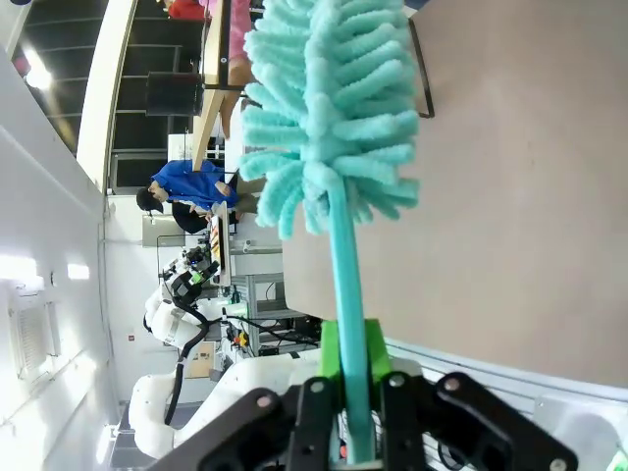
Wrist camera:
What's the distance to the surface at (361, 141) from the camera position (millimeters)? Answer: 136 millimeters
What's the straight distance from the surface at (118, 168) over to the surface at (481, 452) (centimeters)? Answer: 567.6 centimeters
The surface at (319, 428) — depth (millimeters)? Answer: 87 millimeters
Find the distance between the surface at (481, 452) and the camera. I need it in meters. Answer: 0.082 meters
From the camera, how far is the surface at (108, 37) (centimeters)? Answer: 433.3 centimeters
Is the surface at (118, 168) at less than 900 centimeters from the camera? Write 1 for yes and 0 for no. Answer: 1
